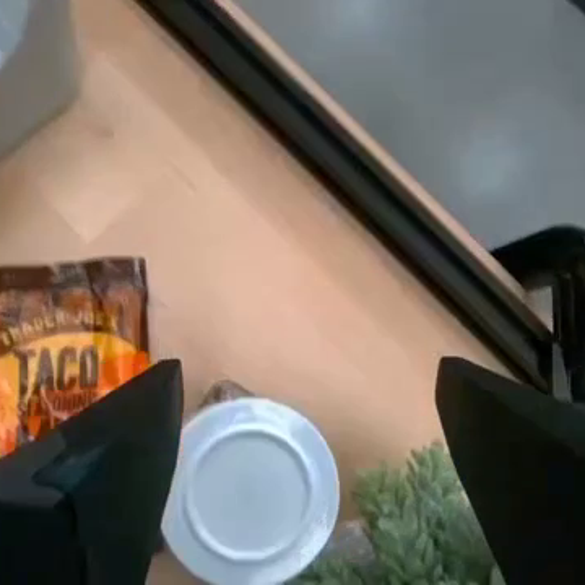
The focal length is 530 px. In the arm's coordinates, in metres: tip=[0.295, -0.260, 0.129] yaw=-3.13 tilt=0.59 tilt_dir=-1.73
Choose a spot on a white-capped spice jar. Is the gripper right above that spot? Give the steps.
White-capped spice jar: pixel (249, 478)
Going straight down, the gripper lands at: (252, 396)
Error right in the picture: about -0.010 m
Error up in the picture: about -0.022 m
Picture right, in the arm's axes = (cos(yaw), sin(yaw)) = (cos(-3.13), sin(-3.13)) = (-1.000, -0.012)
Picture up, in the arm's axes = (-sin(yaw), cos(yaw)) = (0.012, -1.000)
Move = error right * picture right + error up * picture up = -0.010 * (-1.000, -0.012) + (-0.022) * (0.012, -1.000) = (0.010, 0.022) m
Target = tip + move = (0.295, -0.260) + (0.010, 0.022) = (0.305, -0.238) m
Length of the move = sqrt(0.010^2 + 0.022^2) = 0.024 m
Lined up (within 0.02 m)? 0.024 >= 0.02, so no
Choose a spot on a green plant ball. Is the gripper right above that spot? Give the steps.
Green plant ball: pixel (408, 520)
Going straight down, the gripper lands at: (252, 396)
Error right in the picture: about 0.039 m
Error up in the picture: about -0.037 m
Picture right, in the arm's axes = (cos(yaw), sin(yaw)) = (cos(-3.13), sin(-3.13)) = (-1.000, -0.012)
Picture up, in the arm's axes = (-sin(yaw), cos(yaw)) = (0.012, -1.000)
Move = error right * picture right + error up * picture up = 0.039 * (-1.000, -0.012) + (-0.037) * (0.012, -1.000) = (-0.039, 0.037) m
Target = tip + move = (0.295, -0.260) + (-0.039, 0.037) = (0.256, -0.223) m
Length of the move = sqrt((-0.039)^2 + 0.037^2) = 0.054 m
Lined up (within 0.02 m)? 0.054 >= 0.02, so no
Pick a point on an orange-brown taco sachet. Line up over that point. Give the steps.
Orange-brown taco sachet: pixel (54, 366)
Going straight down, the gripper lands at: (252, 396)
Error right in the picture: about -0.085 m
Error up in the picture: about 0.012 m
Picture right, in the arm's axes = (cos(yaw), sin(yaw)) = (cos(-3.13), sin(-3.13)) = (-1.000, -0.012)
Picture up, in the arm's axes = (-sin(yaw), cos(yaw)) = (0.012, -1.000)
Move = error right * picture right + error up * picture up = -0.085 * (-1.000, -0.012) + 0.012 * (0.012, -1.000) = (0.085, -0.011) m
Target = tip + move = (0.295, -0.260) + (0.085, -0.011) = (0.380, -0.271) m
Length of the move = sqrt(0.085^2 + (-0.011)^2) = 0.086 m
Lined up before moving (within 0.02 m)? 0.086 >= 0.02, so no
